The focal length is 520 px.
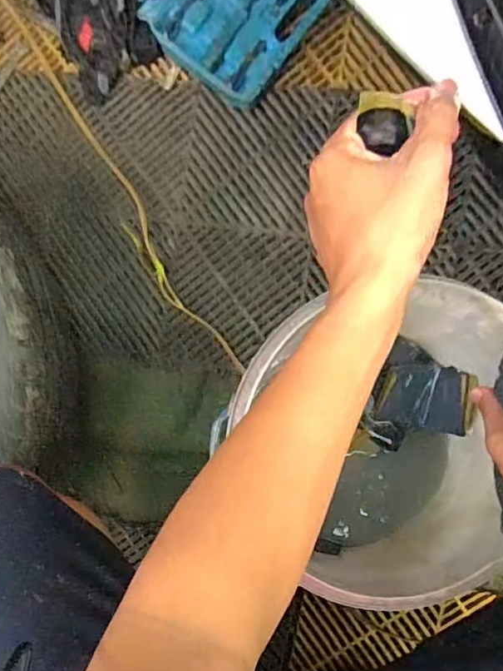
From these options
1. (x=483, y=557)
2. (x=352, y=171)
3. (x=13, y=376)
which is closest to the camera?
(x=352, y=171)

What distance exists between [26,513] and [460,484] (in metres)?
0.491

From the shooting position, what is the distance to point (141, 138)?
0.898 meters

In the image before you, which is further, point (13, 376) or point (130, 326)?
point (130, 326)

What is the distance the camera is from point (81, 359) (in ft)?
2.616

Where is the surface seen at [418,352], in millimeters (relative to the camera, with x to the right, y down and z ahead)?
(180, 35, 635)

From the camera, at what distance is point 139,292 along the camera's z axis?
83.0 centimetres

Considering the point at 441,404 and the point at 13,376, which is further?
the point at 441,404

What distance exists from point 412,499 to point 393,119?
42.3cm

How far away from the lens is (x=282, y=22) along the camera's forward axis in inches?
35.73

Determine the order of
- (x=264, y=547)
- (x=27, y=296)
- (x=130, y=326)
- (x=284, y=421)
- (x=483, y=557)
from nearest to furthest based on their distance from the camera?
(x=264, y=547) < (x=284, y=421) < (x=483, y=557) < (x=27, y=296) < (x=130, y=326)

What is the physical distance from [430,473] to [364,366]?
38.2 centimetres

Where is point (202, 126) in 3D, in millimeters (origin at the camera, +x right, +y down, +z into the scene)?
(-84, -270, 900)

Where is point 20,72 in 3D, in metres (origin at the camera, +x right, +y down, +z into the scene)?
(-0.359, -0.361, 0.920)

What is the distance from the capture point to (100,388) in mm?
794

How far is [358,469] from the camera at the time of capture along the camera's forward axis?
2.183 ft

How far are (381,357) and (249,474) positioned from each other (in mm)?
118

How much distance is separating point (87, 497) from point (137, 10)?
0.685 m

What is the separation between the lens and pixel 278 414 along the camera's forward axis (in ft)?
1.007

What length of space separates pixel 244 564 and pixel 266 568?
1.4cm

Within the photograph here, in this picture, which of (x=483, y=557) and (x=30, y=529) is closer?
(x=30, y=529)

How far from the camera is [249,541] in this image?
0.263 metres

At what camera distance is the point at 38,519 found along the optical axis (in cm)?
40.6
